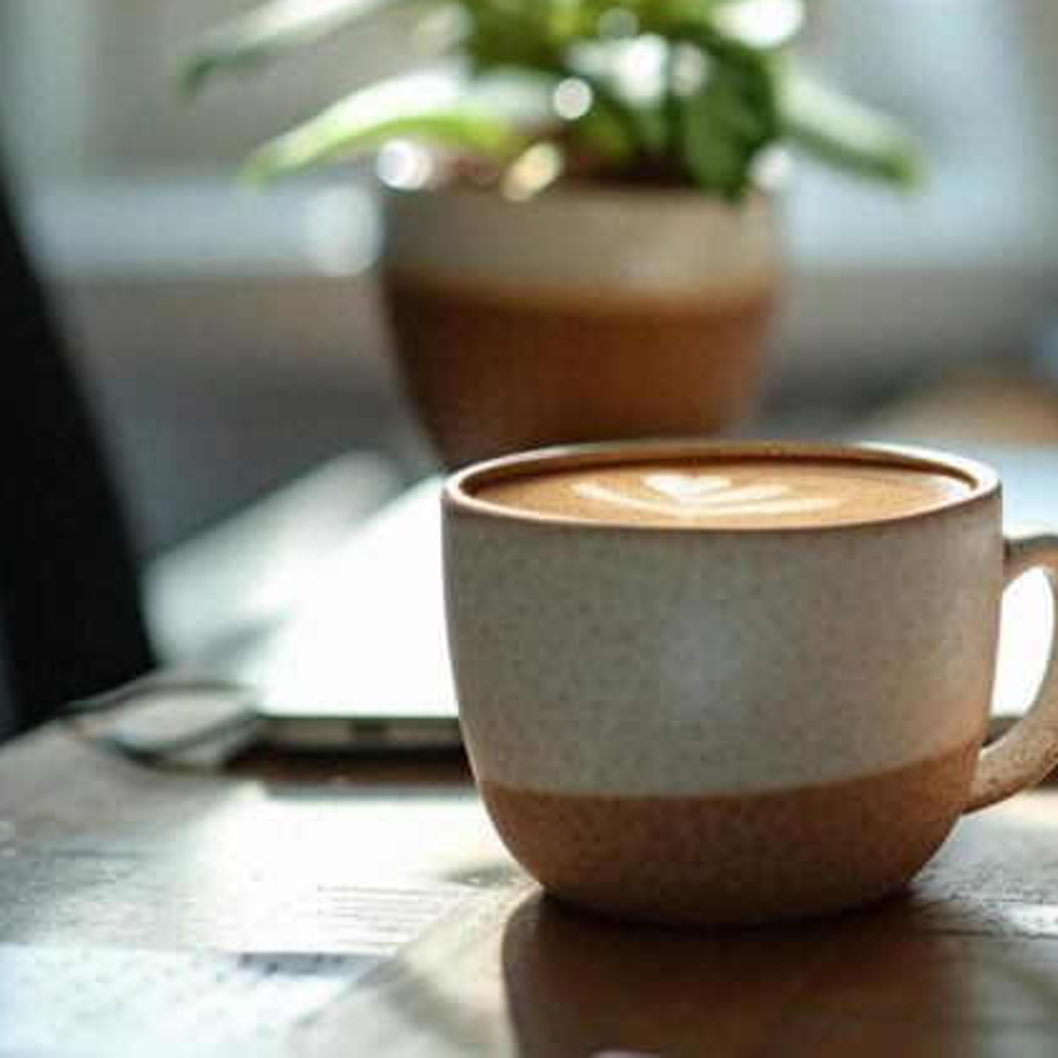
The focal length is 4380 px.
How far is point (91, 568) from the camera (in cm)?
131.4
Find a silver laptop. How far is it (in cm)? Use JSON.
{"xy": [406, 638], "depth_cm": 114.7}
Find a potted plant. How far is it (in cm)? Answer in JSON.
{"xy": [595, 91], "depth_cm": 124.7}
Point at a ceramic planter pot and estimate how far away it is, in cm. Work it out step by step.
Pixel: (575, 313)
Edge pixels: (391, 318), (772, 303)
Apparent size = √((772 - 391)² + (318 - 303)²) = 381 px
Physical size ≈ 11.0 cm
Distance = focal length · physical size / apparent size = 4380 · 11.0 / 381 = 126.5 cm
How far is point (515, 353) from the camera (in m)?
1.26
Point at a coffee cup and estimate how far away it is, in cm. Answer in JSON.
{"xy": [746, 671], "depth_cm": 92.1}
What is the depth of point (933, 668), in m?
0.94
